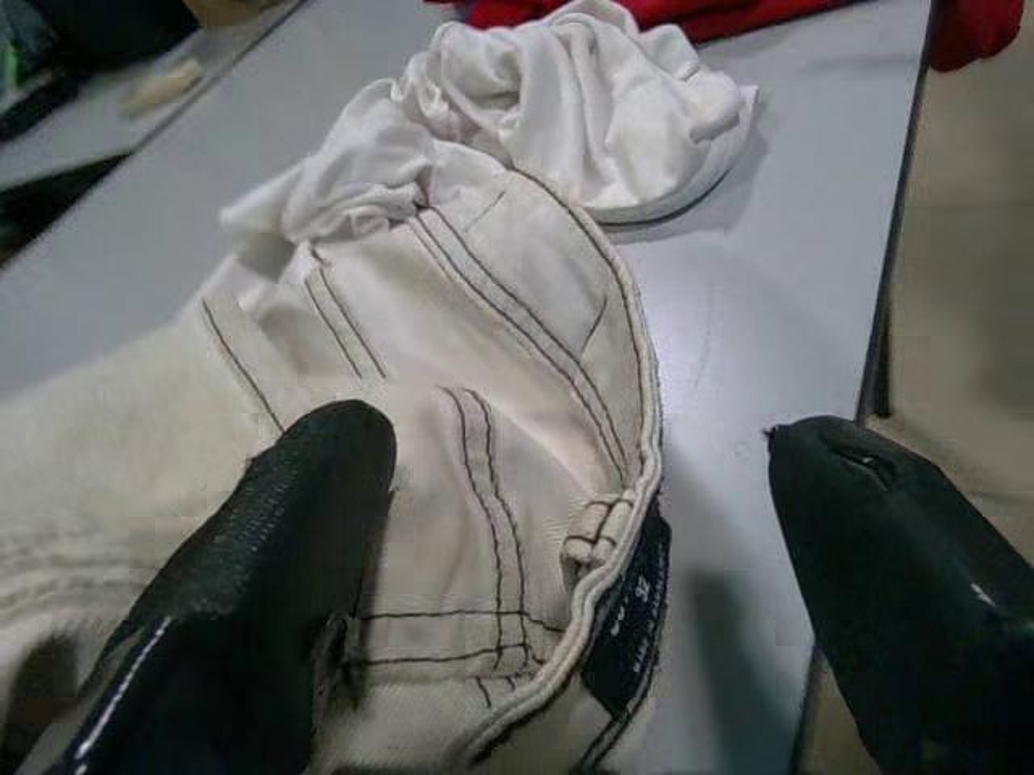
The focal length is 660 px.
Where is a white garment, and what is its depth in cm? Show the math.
Location: (598, 105)
Endpoints: (324, 140), (753, 95)
Span in the image = sqrt((753 - 324)**2 + (140 - 95)**2) = 431 px
Actual span ~ 18.4 cm
Distance from the camera = focal length * actual span / span in the image = 660 * 18.4 / 431 = 28.2 cm
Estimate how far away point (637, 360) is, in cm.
13.9
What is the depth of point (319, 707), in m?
0.071
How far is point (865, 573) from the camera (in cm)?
7.4
